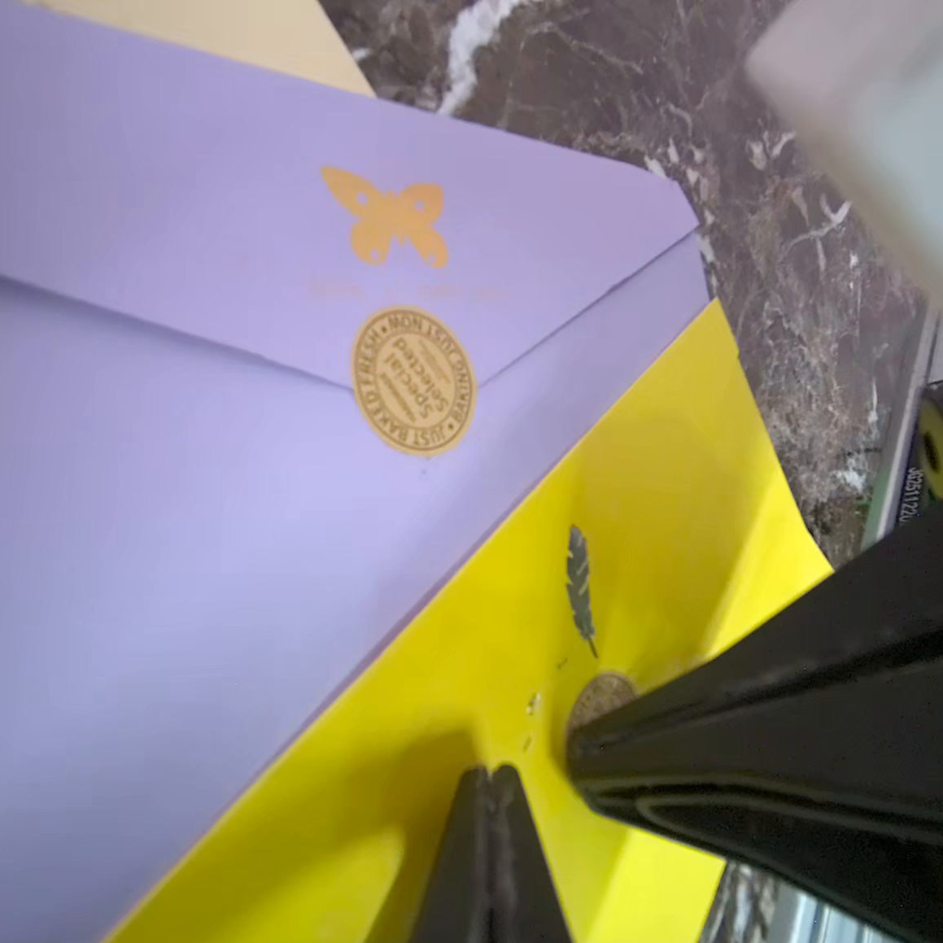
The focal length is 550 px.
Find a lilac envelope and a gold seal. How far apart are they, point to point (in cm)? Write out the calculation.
Lilac envelope: pixel (82, 530), depth ≈ 6.8 cm
Gold seal: pixel (413, 381), depth ≈ 9.8 cm
Difference across the image ≈ 4.4 cm
Depth difference = 9.8 − 6.8 = 3.0 cm
Straight-line distance = √(difference across the image² + depth difference²) = √(4.4² + 3.0²) = 5.3 cm
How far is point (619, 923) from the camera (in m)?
0.12
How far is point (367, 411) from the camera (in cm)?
9.2
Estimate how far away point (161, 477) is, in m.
0.07
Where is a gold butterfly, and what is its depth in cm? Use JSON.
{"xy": [391, 215], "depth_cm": 10.1}
